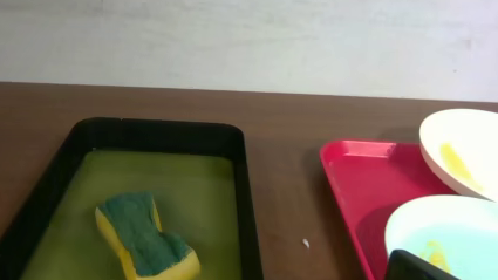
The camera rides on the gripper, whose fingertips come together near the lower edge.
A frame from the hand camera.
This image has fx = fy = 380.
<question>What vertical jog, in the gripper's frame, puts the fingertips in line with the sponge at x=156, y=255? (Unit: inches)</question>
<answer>Go 5.2 in down.</answer>
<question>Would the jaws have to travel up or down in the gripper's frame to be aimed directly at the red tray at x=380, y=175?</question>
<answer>Move down.</answer>
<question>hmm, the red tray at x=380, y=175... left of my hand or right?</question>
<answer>From what I can see, right.</answer>
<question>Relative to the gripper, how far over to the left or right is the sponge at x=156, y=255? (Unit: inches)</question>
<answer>Should be 1.3 in to the left.</answer>
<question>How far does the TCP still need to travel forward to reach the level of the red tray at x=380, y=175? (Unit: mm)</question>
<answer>About 299 mm, forward only.</answer>
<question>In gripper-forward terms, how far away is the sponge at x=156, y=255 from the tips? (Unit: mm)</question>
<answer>147 mm from the fingertips.</answer>
